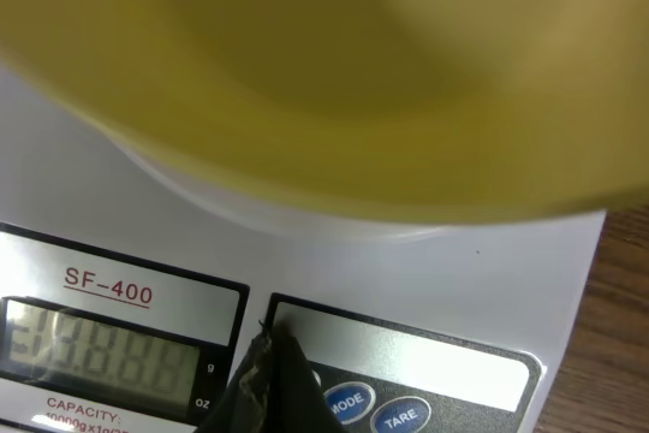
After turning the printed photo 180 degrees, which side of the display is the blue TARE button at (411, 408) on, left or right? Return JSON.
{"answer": "left"}
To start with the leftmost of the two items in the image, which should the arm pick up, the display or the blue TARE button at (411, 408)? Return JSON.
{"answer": "the display"}
